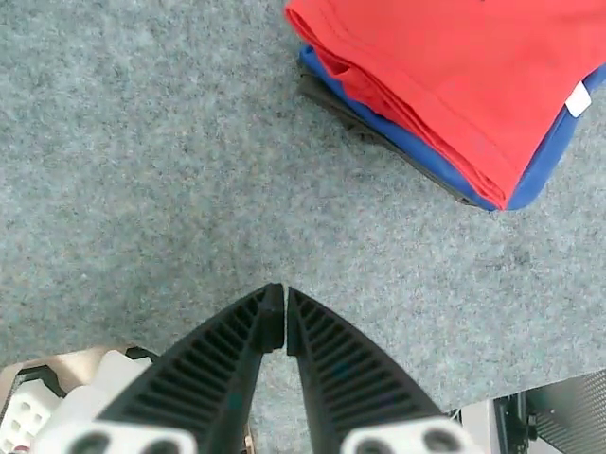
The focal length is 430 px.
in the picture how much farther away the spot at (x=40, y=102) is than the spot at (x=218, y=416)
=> 132 mm
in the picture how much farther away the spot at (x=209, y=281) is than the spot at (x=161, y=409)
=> 164 mm
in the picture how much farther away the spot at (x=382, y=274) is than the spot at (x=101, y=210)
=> 47 mm
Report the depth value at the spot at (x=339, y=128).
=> 256 mm
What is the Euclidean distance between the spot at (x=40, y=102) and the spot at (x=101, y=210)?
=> 61 mm
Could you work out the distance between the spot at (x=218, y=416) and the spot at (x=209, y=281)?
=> 169 mm
